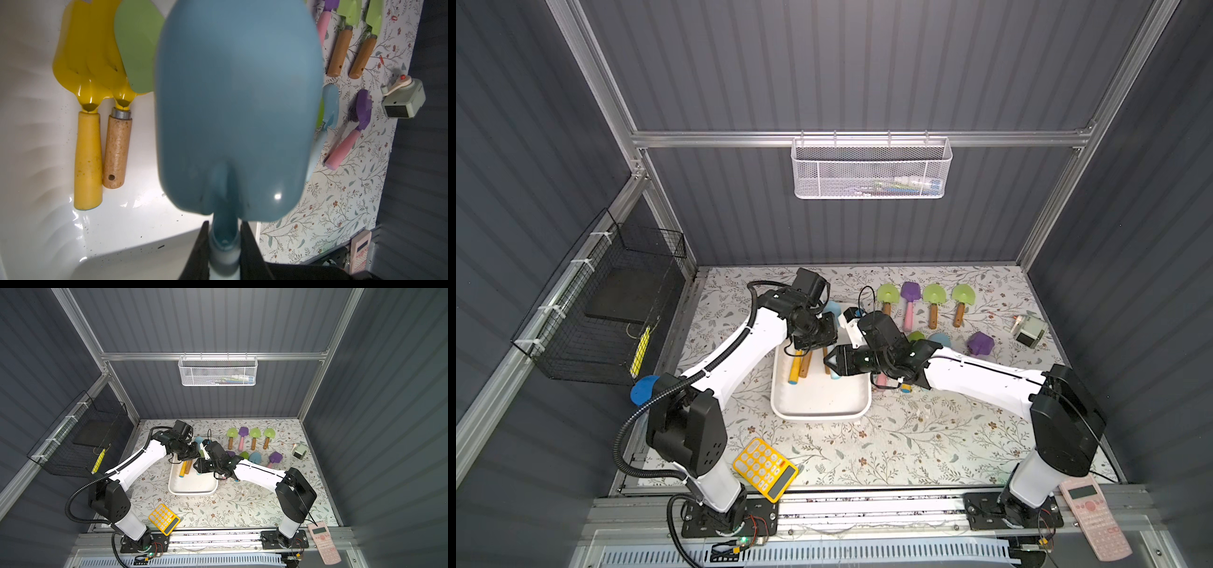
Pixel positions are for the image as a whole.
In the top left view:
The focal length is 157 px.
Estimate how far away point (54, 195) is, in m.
0.166
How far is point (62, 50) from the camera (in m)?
0.142
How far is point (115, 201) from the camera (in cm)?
19.8
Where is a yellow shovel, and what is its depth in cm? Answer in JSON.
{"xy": [87, 145], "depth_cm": 15.5}
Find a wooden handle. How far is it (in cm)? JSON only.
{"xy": [117, 145], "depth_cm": 16.5}
